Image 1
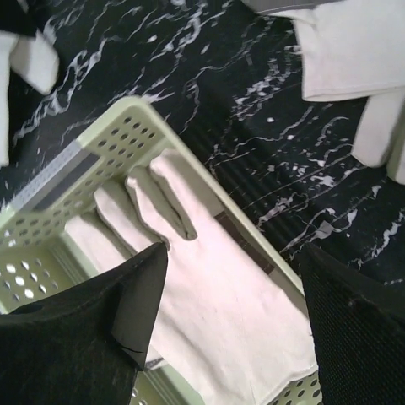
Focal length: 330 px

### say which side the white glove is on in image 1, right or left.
right

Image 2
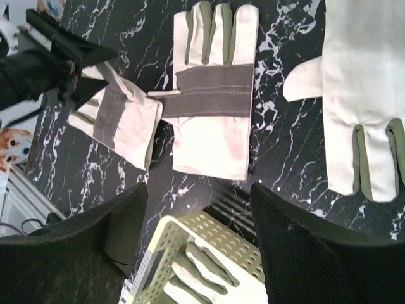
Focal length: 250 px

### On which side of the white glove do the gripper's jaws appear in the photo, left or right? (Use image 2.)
right

